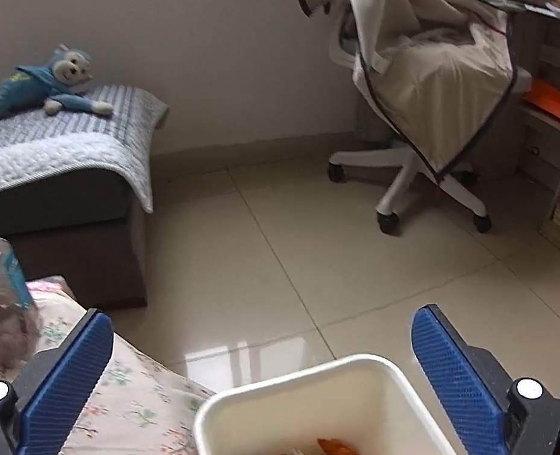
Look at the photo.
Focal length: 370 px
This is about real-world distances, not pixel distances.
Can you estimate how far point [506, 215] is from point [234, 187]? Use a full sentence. Between point [234, 187] and point [506, 215], the distance is 95.0cm.
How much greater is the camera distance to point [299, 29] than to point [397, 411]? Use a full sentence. From the camera, point [299, 29] is more distant than point [397, 411] by 76.9cm.
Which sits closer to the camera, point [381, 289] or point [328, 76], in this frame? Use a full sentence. Of point [328, 76] and point [381, 289], the one nearer the lens is point [381, 289].
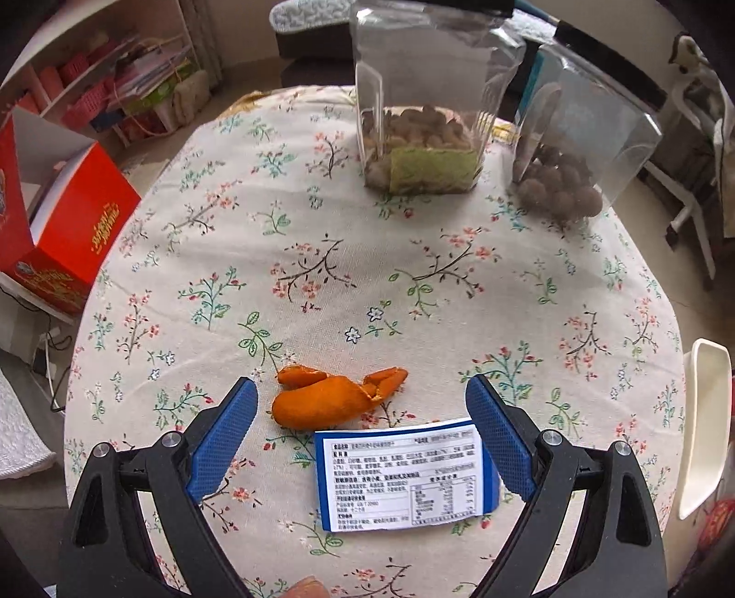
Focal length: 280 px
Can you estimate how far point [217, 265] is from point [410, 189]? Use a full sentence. Between point [410, 189] and point [217, 265], the distance is 15.2cm.
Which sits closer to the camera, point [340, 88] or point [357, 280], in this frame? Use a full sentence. Of point [357, 280] and point [340, 88], the one nearer the lens is point [357, 280].
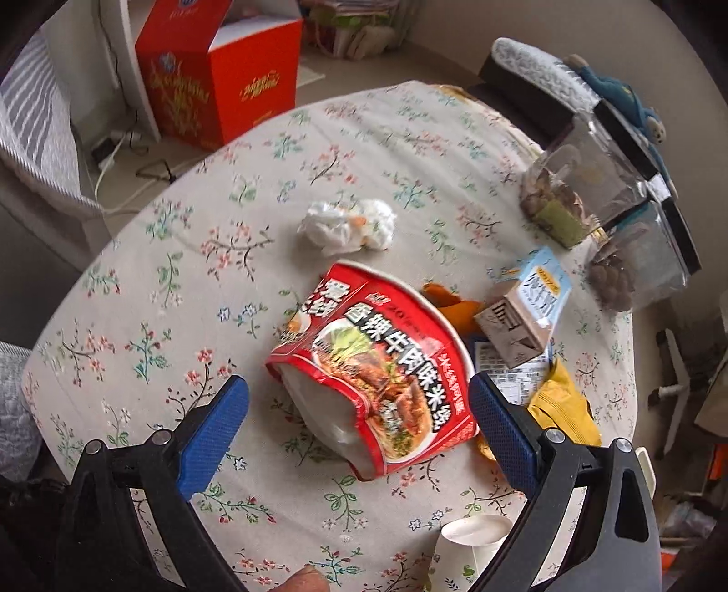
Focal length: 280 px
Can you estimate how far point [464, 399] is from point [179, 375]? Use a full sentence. Between point [179, 375] and point [464, 399], the distance is 18.3cm.
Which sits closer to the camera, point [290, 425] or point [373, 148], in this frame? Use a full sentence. Of point [373, 148] and point [290, 425], the one nearer the lens is point [290, 425].
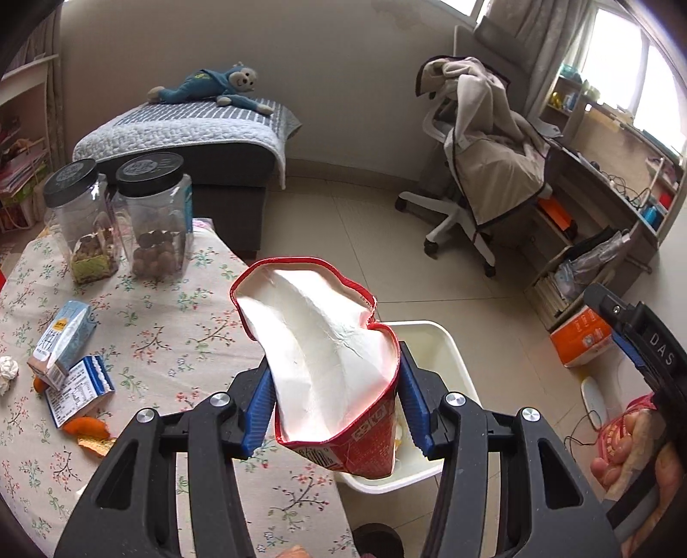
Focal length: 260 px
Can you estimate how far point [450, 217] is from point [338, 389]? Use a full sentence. Between point [338, 389] and point [450, 217], the distance is 113.6cm.
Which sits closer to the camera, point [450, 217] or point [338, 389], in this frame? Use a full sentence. Of point [338, 389] and point [450, 217], the one nearer the lens is point [338, 389].
